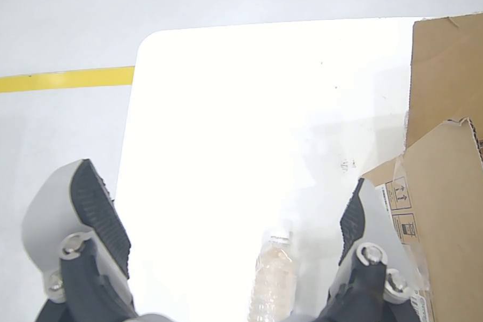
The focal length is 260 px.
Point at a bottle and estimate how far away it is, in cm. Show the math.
Position in the image: (273, 279)
Edges: (253, 279), (296, 286)
Size in the image = √((296 − 253)² + (286 − 279)²) = 44 px
Real size ≈ 6.6 cm
Depth = focal length × real size ÷ size in the image = 260 × 6.6 ÷ 44 = 39.0 cm
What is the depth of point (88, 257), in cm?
8.5
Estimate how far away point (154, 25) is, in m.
1.282
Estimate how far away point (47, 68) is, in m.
1.335
